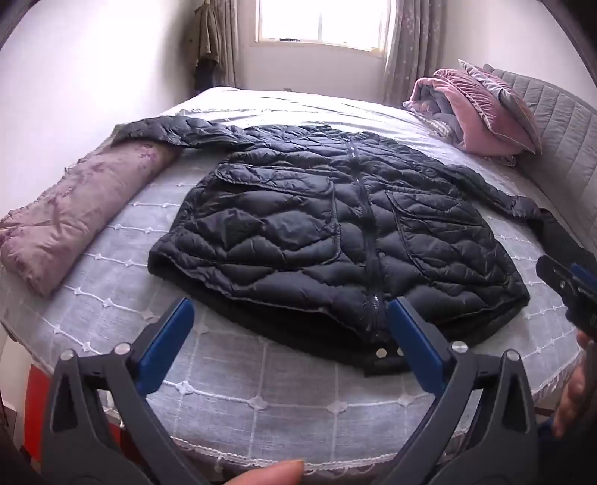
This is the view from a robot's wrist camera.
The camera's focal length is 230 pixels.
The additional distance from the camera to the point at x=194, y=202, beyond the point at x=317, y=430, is 8.0 in.
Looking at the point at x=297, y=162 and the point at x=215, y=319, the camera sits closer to the point at x=215, y=319.
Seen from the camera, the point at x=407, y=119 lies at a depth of 42.6 in.
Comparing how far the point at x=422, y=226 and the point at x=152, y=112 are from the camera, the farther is the point at x=152, y=112.
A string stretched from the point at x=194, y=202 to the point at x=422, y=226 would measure 14.7 in.
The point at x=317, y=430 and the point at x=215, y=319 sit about 6.4 in from each other.
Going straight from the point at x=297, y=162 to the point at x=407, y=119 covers 41.5 in.
